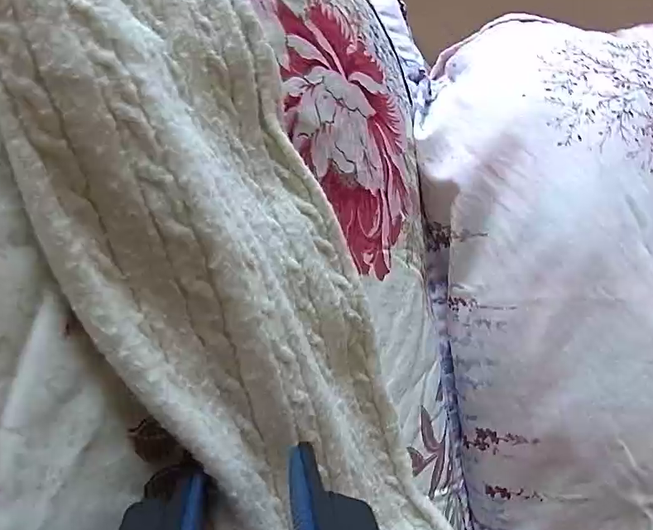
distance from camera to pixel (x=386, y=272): 0.23 meters
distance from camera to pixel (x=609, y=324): 0.23 meters
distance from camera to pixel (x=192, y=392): 0.11 meters
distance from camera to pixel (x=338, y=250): 0.17 meters
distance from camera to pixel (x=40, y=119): 0.08 meters
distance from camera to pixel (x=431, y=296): 0.28 meters
